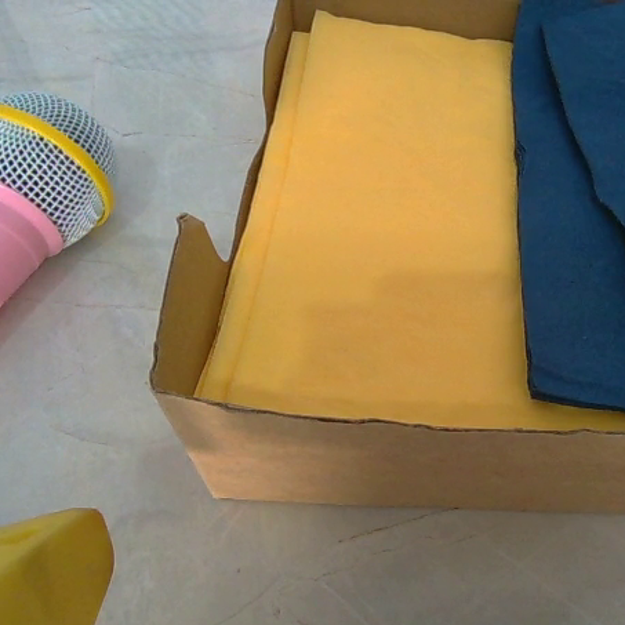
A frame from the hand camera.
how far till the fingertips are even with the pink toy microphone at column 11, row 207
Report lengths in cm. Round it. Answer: 10 cm.
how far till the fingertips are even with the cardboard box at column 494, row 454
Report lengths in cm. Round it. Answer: 2 cm.
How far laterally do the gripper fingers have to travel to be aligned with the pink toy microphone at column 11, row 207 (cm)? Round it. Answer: 12 cm left.
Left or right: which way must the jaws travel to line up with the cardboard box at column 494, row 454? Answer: Right.
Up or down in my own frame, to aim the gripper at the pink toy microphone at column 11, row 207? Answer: Up.
